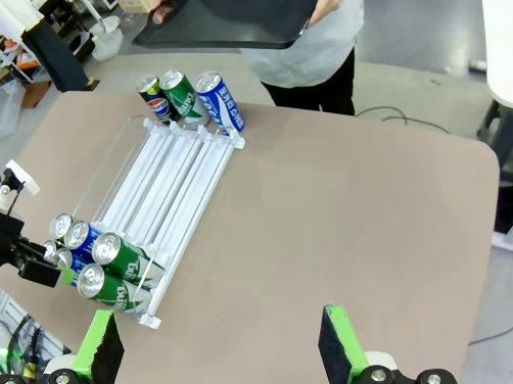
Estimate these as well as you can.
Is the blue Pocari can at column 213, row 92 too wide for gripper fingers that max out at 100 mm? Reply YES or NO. NO
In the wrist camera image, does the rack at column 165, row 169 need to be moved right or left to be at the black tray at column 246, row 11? right
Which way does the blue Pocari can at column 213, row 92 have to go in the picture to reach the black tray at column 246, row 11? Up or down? up
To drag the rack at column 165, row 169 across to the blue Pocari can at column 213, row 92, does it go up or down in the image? up
